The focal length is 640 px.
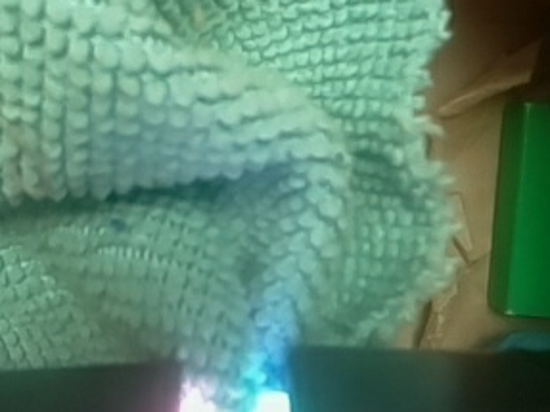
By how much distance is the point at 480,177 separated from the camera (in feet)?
0.66

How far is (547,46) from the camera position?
198mm

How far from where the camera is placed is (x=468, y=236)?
0.660ft

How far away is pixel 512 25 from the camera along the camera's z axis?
19.9cm

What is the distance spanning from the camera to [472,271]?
0.20m

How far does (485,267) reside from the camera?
0.20m

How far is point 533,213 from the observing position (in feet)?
0.62
